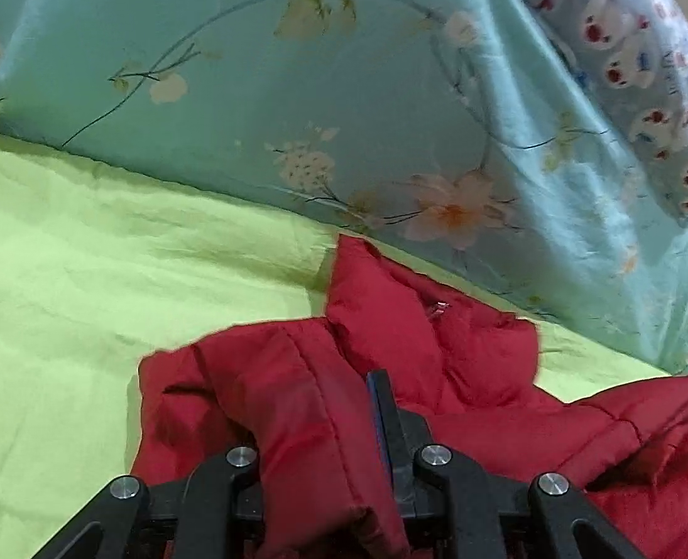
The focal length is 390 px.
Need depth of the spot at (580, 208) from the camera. 376 mm
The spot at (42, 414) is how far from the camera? 186 mm
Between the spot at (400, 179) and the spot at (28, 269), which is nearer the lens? The spot at (28, 269)
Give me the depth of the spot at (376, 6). 233 mm
